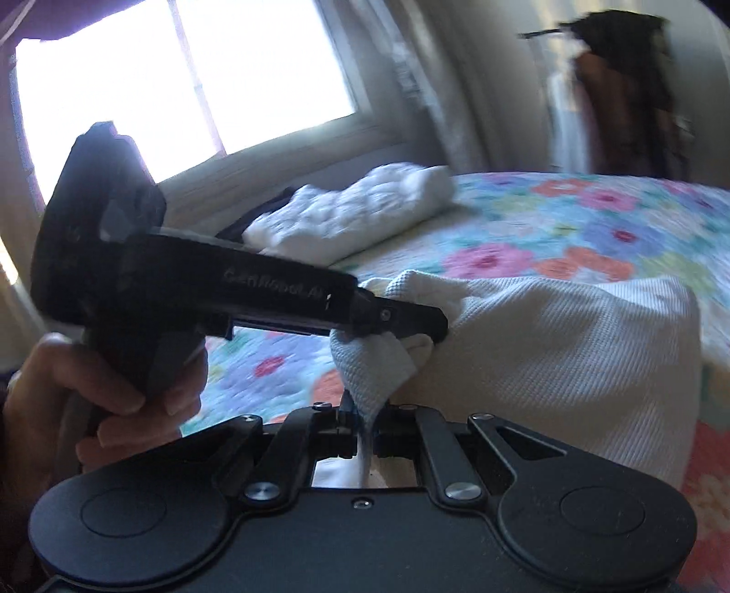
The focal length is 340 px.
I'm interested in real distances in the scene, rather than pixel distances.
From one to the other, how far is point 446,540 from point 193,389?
0.126 metres

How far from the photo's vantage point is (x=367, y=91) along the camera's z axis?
130.4 cm

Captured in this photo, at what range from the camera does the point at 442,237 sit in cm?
64.9

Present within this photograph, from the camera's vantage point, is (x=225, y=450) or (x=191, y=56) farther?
(x=191, y=56)

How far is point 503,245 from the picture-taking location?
533 millimetres

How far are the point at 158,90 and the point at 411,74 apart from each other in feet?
3.459

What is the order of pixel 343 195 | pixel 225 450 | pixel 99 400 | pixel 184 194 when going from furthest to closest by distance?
pixel 184 194 > pixel 343 195 > pixel 99 400 > pixel 225 450

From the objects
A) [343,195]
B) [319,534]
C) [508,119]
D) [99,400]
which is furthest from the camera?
[508,119]

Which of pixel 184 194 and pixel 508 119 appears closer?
pixel 184 194

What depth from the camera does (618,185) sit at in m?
0.618

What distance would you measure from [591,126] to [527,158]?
534mm

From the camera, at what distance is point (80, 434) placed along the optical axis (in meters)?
0.113

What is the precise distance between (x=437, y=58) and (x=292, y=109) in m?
0.665

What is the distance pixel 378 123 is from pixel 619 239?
49.97 inches

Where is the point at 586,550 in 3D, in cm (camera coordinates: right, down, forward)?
(3.6, 3.7, 3.6)

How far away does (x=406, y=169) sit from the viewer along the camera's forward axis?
2.632 ft

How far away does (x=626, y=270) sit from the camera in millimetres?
356

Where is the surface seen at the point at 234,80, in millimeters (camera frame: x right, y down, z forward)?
(-502, -939, 1043)

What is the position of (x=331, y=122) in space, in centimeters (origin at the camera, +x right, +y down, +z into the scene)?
(-13.0, -84.0, 128.7)

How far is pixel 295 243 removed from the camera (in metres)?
0.643

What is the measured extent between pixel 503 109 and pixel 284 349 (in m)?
1.541

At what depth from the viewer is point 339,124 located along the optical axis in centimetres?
130.9
